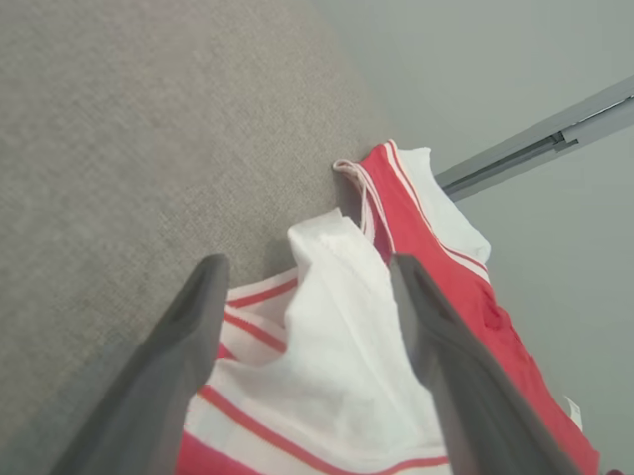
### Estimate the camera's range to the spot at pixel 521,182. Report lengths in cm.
That's 70.1 cm.

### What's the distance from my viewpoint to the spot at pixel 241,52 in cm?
The camera is 22.7 cm from the spot at pixel 241,52.

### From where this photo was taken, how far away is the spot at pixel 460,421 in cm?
The camera is 6.8 cm from the spot at pixel 460,421.

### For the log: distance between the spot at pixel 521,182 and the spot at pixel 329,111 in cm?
It comes to 54.2 cm.

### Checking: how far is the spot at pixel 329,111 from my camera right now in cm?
That's 28.0 cm.

